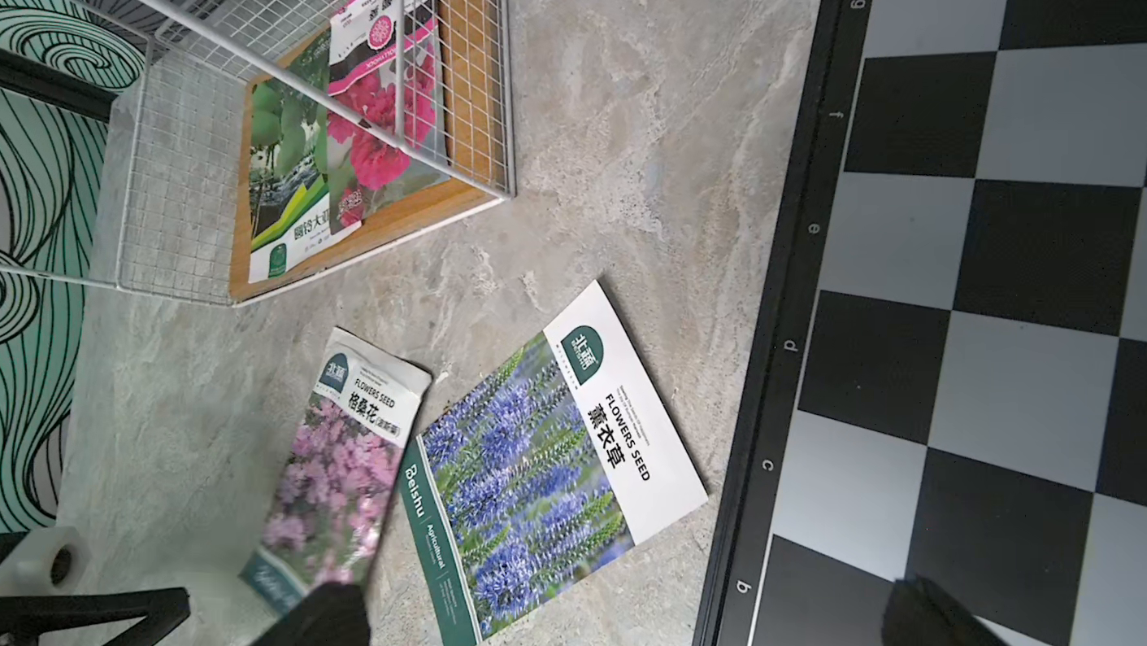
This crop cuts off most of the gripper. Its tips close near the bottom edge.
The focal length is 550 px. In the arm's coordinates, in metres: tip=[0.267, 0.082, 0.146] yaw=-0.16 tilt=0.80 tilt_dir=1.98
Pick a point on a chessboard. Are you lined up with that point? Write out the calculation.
Chessboard: at (1064, 390)
Going straight down, the gripper lands at: (770, 511)
Error right in the picture ≈ 0.084 m
Error up in the picture ≈ 0.038 m
Picture right, in the arm's axes = (cos(yaw), sin(yaw)) = (cos(-0.16), sin(-0.16)) = (0.987, -0.159)
Picture up, in the arm's axes = (-sin(yaw), cos(yaw)) = (0.159, 0.987)
Move = error right × picture right + error up × picture up = 0.084 × (0.987, -0.159) + 0.038 × (0.159, 0.987) = (0.089, 0.024) m
New position = tip + move = (0.267, 0.082) + (0.089, 0.024) = (0.356, 0.106) m
Length of the move = √(0.089² + 0.024²) = 0.092 m
Lined up (within 0.02 m)? 0.092 ≥ 0.02, so no
